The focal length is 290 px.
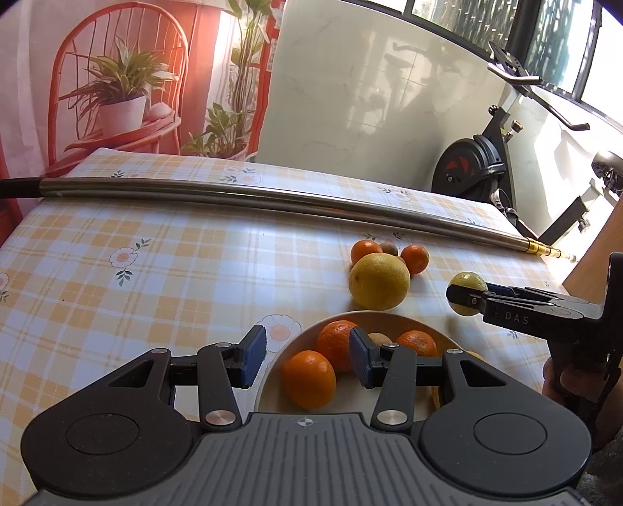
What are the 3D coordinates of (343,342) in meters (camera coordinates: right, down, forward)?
(0.025, 0.054, 0.196)

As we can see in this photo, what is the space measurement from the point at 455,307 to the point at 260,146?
51.27 inches

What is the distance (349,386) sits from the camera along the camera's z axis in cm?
20.9

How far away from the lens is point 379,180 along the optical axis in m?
1.572

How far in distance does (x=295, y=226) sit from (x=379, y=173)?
1.337 m

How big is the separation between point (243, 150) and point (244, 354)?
1142 millimetres

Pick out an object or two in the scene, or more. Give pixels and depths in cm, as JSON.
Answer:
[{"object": "bowl", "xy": [389, 317], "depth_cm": 24.0}]

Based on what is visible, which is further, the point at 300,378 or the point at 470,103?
the point at 470,103

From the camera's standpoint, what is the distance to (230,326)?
233mm

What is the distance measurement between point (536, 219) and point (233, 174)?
131.6 cm

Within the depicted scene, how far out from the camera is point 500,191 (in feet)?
2.645

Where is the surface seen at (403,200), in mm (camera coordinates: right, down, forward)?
(173, -112, 489)

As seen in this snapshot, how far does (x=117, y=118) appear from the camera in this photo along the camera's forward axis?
51.2 cm

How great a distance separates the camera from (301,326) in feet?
0.814

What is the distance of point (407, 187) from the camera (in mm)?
1608

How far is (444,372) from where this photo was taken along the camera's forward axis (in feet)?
0.260

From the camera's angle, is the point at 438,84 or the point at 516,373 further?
the point at 438,84

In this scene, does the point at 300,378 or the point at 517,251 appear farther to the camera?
the point at 517,251
